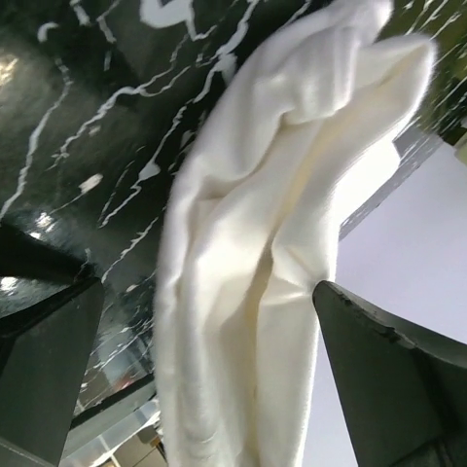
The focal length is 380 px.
Query: Is the arm lined up on the white cloth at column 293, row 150, give or take 4.1 centimeters? True or false?
Result: false
Query: Measured only along the gripper's pointing direction, how far away from the fingertips is the white cloth (centimetres)?
Result: 1.4
